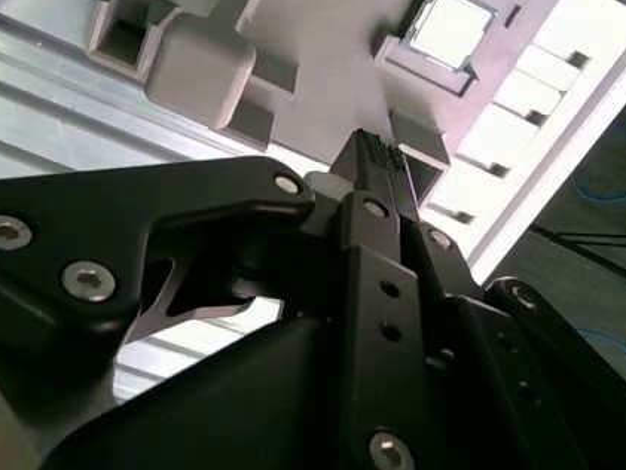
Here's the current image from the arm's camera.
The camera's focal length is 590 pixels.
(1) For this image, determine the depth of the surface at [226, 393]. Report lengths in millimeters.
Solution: approximately 72 mm
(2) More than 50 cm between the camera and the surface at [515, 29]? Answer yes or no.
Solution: no
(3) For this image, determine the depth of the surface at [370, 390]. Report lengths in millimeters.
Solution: approximately 74 mm
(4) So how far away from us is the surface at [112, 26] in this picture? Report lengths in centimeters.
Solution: approximately 29.3 cm
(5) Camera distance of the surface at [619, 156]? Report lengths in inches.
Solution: approximately 51.7 in
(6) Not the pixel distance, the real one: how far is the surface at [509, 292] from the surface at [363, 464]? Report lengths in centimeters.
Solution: approximately 7.0 cm
